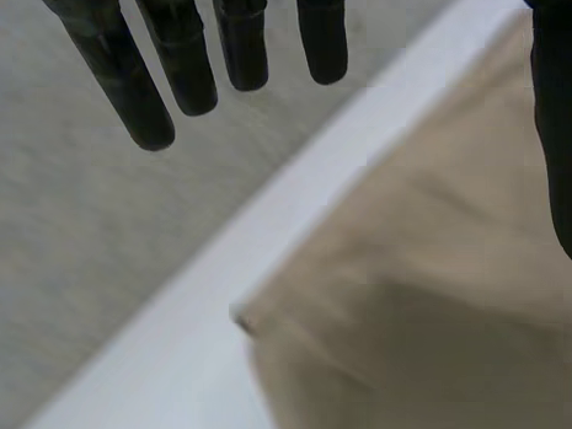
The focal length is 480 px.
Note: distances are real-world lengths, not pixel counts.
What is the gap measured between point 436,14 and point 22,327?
0.696 m

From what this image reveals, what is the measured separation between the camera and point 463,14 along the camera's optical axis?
0.643 m

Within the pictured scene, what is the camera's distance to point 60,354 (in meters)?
0.580

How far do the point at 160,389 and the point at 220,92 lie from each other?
36.0cm

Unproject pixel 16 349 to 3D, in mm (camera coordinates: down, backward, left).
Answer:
(153, -562, 301)

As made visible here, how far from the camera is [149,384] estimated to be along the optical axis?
1.449ft

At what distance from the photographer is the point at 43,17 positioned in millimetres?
532

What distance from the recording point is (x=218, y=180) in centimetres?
62.6

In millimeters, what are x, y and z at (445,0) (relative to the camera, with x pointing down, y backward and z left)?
(-327, -724, -244)

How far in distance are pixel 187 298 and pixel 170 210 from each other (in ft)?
0.401

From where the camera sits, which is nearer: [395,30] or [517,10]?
[517,10]

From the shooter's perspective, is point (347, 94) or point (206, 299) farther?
point (347, 94)

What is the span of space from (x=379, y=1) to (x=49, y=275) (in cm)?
55.7

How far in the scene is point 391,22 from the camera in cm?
69.2

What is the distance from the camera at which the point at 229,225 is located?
628 mm

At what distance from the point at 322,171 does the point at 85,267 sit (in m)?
0.298

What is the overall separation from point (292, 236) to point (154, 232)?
19.9 centimetres

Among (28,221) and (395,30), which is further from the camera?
(395,30)

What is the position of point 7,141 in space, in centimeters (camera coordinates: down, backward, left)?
(-7.6, -53.6, 29.2)

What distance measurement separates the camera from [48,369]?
1.893 feet

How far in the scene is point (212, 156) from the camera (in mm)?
620
